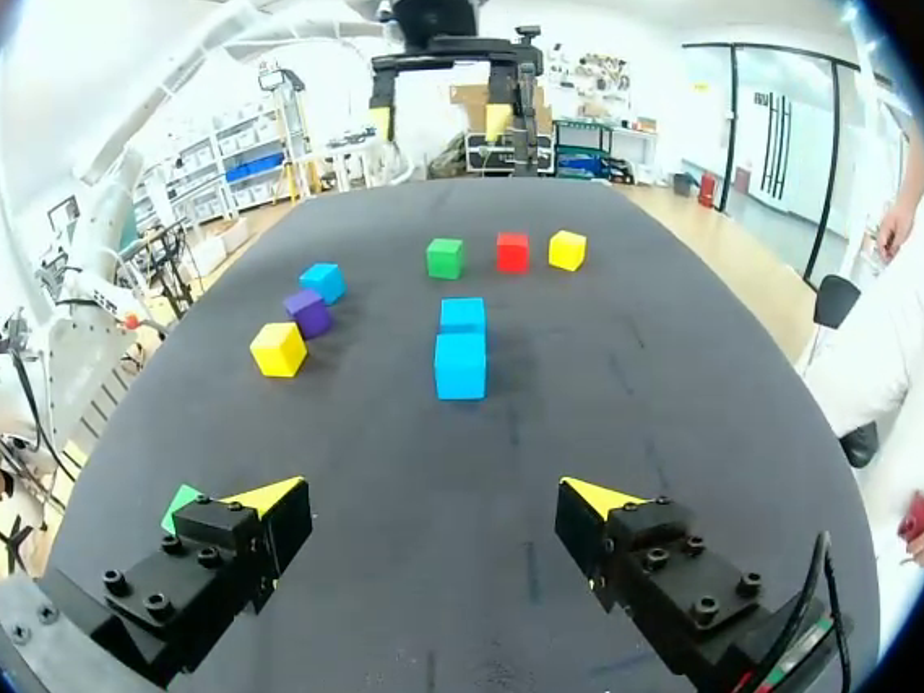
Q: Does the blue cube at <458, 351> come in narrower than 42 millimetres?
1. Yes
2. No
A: 1.
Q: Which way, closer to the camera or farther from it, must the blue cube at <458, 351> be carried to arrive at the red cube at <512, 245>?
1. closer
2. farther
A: 2.
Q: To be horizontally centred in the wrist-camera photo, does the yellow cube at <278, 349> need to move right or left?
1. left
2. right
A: 2.
